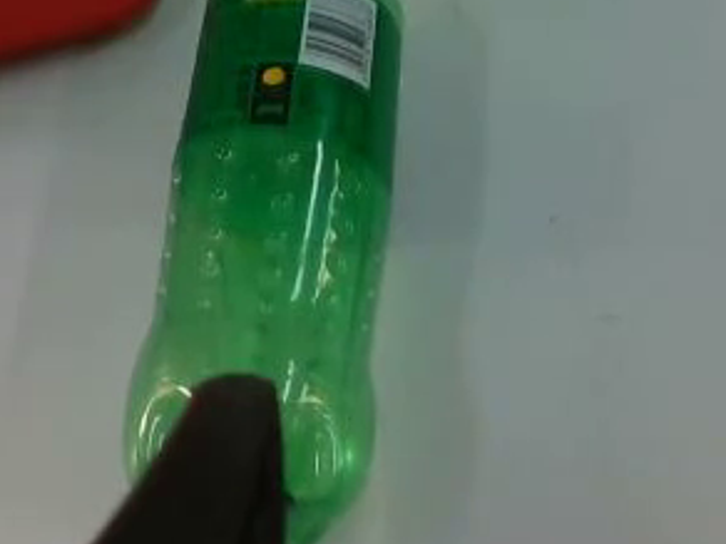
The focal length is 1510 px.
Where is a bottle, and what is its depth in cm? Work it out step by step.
Position in the image: (287, 142)
Edge pixels: (174, 161), (389, 201)
Size in pixels = √((389 − 174)² + (201 − 161)²) = 219 px
Actual size ≈ 6.1 cm
Distance = focal length × actual size ÷ size in pixels = 1510 × 6.1 ÷ 219 = 42.1 cm
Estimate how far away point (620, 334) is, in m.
0.44
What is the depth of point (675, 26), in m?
0.51
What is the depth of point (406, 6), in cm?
51.9
